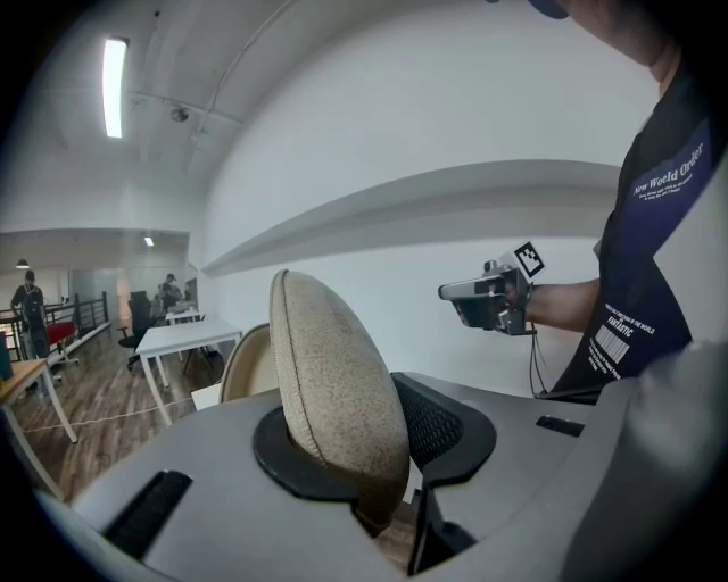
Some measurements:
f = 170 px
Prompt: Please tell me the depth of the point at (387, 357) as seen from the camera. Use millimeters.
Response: 674 mm from the camera.

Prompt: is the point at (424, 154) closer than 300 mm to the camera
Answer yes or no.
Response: No.

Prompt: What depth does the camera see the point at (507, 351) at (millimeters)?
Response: It's 438 mm away.

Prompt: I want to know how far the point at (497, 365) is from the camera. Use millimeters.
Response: Approximately 457 mm.

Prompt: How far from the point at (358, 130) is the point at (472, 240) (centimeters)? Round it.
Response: 55 cm

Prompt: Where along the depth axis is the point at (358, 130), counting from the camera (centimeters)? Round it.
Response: Depth: 48 cm.

